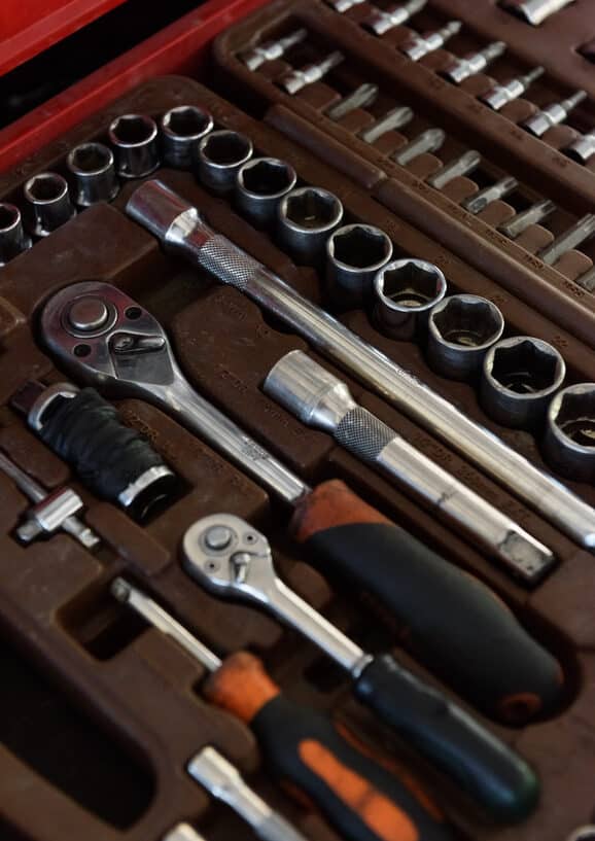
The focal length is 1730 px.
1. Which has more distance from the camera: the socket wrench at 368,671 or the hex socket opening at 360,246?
The hex socket opening is the more distant one.
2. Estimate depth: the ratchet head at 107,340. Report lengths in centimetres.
Its depth is about 62.0 centimetres.
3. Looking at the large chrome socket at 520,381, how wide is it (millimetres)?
I'd estimate 27 millimetres.
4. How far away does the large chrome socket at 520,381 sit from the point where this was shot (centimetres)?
Somewhere near 62.8 centimetres.
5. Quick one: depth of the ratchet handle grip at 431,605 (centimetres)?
Maybe 55.5 centimetres.
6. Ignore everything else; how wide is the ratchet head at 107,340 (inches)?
I'd say 1.3 inches.
